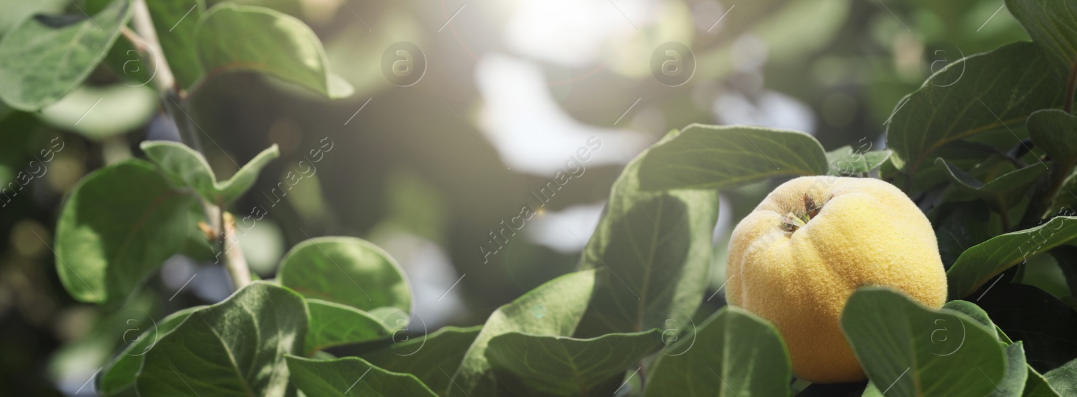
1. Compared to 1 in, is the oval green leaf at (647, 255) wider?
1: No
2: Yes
2
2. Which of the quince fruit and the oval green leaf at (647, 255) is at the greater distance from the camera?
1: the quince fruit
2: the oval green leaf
2
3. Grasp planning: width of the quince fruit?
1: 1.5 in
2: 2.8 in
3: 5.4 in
2
